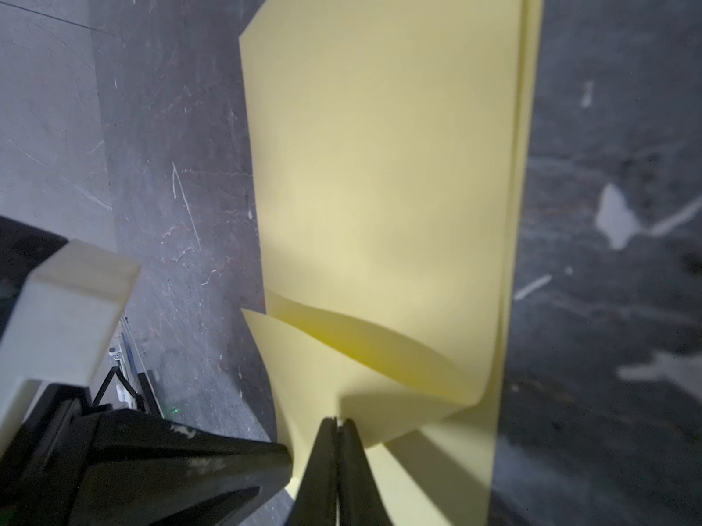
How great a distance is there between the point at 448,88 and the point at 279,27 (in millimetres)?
69

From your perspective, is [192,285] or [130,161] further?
[130,161]

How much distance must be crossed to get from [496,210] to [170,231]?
9.96 inches

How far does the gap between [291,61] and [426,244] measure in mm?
73

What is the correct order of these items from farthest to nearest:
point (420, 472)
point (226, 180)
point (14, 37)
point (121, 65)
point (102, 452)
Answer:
point (14, 37)
point (121, 65)
point (226, 180)
point (102, 452)
point (420, 472)

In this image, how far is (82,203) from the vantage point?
1.648ft

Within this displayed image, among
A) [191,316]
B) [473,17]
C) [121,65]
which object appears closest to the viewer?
[473,17]

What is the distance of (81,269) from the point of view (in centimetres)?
7.4

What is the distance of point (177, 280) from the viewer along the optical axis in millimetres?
244

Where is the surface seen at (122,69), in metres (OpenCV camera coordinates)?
(-0.225, -0.178, 0.280)

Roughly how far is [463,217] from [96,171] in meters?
0.655

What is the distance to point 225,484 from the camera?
11.8 centimetres

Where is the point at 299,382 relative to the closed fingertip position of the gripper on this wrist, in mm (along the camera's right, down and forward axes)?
(-16, -6, 25)

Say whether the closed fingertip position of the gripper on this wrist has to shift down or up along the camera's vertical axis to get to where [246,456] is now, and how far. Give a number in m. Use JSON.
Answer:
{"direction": "down", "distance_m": 0.029}

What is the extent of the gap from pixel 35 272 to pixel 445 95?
3.88 inches

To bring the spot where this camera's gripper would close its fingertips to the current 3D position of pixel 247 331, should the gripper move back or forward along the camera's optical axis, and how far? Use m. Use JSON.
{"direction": "forward", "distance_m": 0.064}

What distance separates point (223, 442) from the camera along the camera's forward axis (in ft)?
0.422

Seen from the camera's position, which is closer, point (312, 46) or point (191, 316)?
point (312, 46)

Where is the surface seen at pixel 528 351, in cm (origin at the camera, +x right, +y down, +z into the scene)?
(3.6, 1.7, 6.2)

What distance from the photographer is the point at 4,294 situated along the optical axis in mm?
62

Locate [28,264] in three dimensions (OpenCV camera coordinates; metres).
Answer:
(-0.074, 0.000, 0.064)

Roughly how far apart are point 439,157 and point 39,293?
9.6 cm

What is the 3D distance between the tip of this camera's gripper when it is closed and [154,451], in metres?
0.079

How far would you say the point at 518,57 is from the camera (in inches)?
2.20

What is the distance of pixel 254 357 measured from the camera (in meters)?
0.157

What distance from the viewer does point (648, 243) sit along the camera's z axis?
48 millimetres

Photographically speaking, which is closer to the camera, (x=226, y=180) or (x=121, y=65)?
(x=226, y=180)
